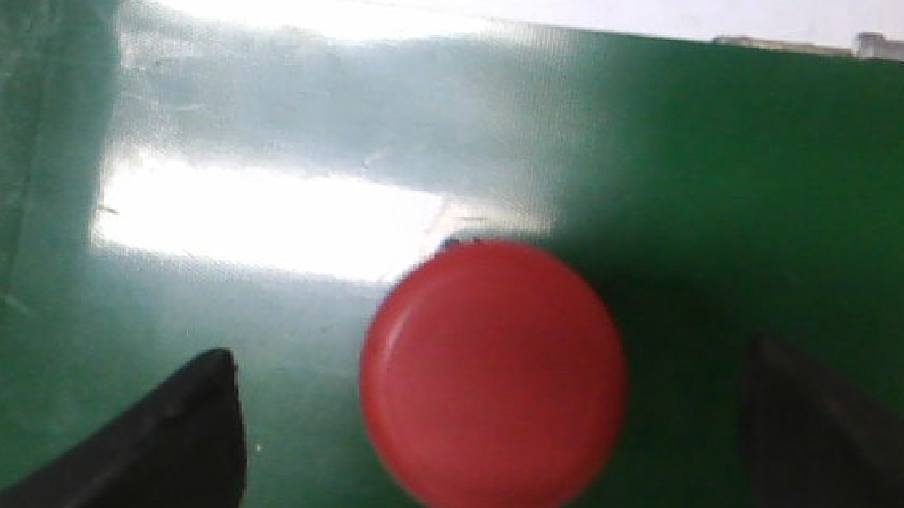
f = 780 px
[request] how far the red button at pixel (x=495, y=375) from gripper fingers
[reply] 0.2 in
